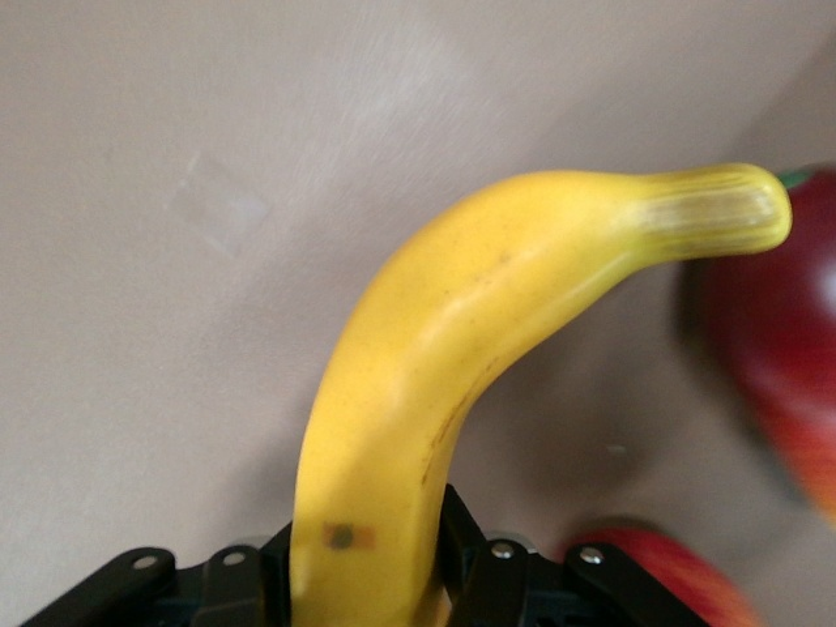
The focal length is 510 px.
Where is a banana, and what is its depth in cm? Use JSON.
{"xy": [512, 261], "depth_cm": 10.4}
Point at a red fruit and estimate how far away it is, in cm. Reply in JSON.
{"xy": [767, 306], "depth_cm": 13.6}
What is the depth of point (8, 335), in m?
0.18
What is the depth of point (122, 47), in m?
0.16
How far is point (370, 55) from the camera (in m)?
0.16
